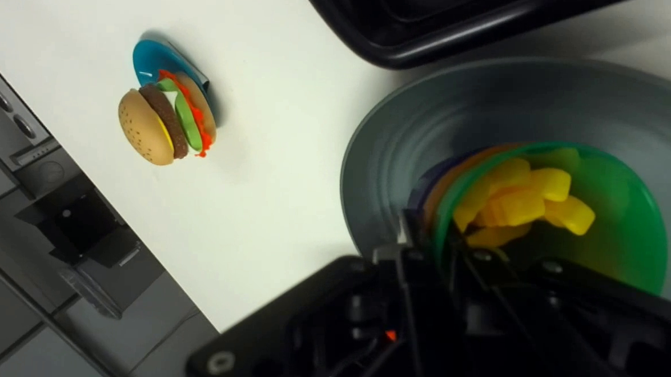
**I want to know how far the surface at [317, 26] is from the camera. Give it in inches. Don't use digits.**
Eleven inches.

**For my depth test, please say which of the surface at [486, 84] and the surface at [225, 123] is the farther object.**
The surface at [225, 123].

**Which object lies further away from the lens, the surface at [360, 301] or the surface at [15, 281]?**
The surface at [15, 281].

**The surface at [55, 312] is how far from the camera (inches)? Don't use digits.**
One hundred seven inches.

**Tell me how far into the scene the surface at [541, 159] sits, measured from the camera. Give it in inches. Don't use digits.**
Seven inches.

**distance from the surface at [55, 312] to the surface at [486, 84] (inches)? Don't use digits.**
One hundred twenty-seven inches.

